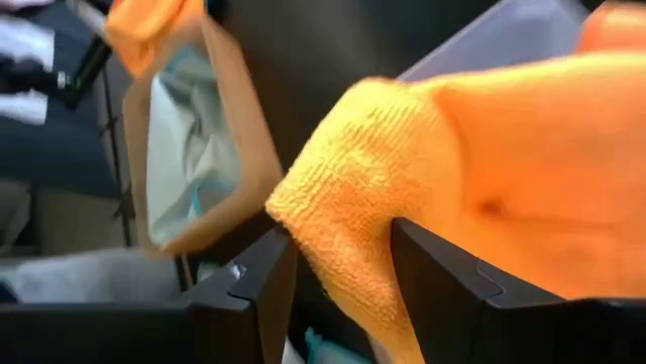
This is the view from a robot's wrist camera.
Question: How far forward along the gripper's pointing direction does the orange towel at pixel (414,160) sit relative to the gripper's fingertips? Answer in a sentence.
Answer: Measured along the approach axis, the fingertips are short of the orange towel at pixel (414,160) by 0.010 m.

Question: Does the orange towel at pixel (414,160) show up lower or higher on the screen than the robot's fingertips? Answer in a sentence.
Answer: In the shot, the orange towel at pixel (414,160) appears higher than the robot's fingertips.

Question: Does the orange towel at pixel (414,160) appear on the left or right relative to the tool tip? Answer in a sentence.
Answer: In this image, the orange towel at pixel (414,160) sits on the gripper's right.

